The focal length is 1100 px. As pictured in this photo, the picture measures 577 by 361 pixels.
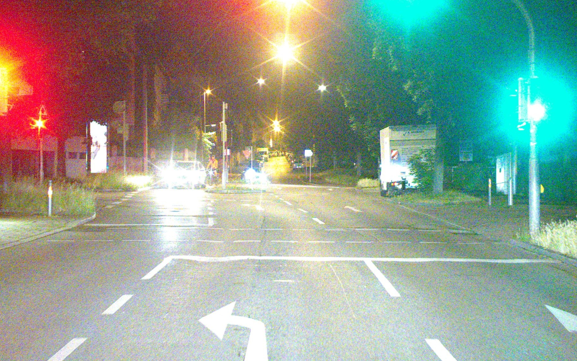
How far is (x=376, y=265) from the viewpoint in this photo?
53.0ft

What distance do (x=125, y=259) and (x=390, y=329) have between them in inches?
306

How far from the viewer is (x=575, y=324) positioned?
10442mm

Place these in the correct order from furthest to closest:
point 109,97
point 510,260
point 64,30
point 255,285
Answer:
point 109,97 → point 64,30 → point 510,260 → point 255,285

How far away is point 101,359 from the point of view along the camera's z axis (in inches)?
331

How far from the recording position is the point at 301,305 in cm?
1158

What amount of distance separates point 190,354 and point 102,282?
5.27m

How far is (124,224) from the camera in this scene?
2609 cm

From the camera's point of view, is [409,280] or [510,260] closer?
[409,280]

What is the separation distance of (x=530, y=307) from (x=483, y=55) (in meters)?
28.3

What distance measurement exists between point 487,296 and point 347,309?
6.57 feet

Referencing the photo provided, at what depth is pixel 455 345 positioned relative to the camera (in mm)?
9162

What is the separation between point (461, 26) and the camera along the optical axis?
126 ft

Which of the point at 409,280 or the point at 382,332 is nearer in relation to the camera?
the point at 382,332

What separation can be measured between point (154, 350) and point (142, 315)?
1896 millimetres

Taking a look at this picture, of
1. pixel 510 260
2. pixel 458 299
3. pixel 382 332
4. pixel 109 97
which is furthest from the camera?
pixel 109 97

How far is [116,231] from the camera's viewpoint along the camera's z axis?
2373 centimetres

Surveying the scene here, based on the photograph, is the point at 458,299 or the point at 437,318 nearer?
the point at 437,318

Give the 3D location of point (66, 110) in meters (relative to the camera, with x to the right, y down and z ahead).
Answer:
(-12.27, -3.83, 60.75)

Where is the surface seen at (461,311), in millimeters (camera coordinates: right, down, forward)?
(1798, 1347, 11413)

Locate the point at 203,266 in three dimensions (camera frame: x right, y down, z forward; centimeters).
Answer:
(-123, 123, 1588)

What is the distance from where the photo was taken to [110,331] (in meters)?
9.68

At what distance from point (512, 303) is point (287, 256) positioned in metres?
6.08
